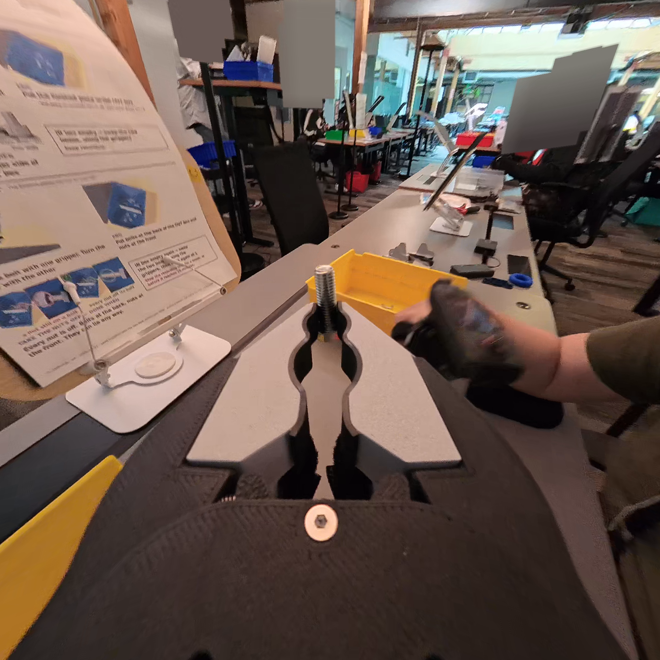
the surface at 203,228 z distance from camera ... 43 centimetres
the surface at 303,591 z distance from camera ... 4 centimetres
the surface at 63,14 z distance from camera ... 32 centimetres
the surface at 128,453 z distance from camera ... 37 centimetres
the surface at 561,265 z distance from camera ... 259 centimetres
